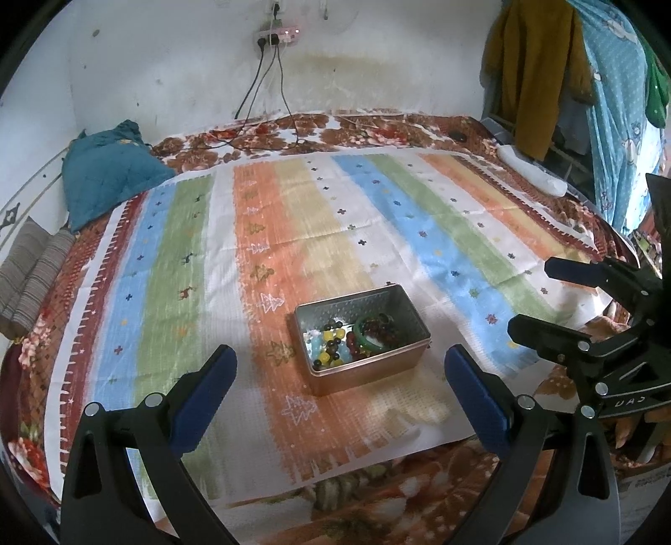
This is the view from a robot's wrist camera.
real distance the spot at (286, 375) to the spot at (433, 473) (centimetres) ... 20.3
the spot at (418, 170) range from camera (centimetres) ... 75.3
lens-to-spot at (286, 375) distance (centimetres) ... 29.4
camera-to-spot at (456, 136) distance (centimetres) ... 100.8
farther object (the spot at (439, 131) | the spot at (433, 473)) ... spot at (439, 131)
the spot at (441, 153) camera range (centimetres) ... 90.9
